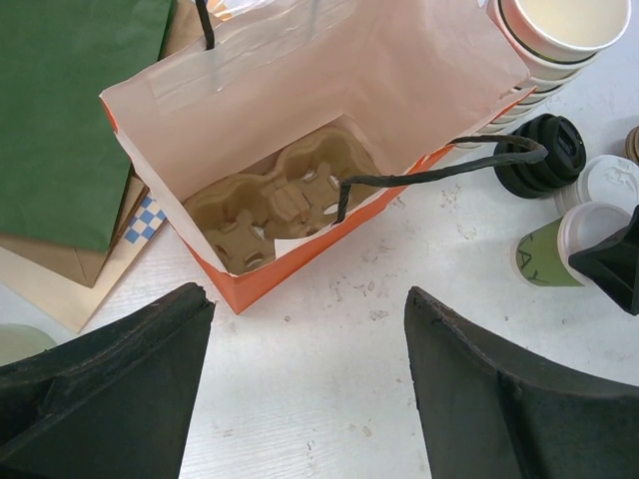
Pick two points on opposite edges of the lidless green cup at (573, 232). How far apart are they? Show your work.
True size ~ 10.4 cm
Edge pixels: (540, 285), (592, 203)
Size in pixels = sqrt((592 - 540)**2 + (285 - 203)**2) = 97 px
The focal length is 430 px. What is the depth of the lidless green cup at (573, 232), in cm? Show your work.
Distance = focal length * true size / size in pixels = 430 * 10.4 / 97 = 46.1 cm
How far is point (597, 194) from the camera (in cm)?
50.8
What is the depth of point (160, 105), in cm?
24.1
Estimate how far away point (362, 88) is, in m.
0.403
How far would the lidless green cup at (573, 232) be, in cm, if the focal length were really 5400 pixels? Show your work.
Distance = focal length * true size / size in pixels = 5400 * 10.4 / 97 = 579.0 cm
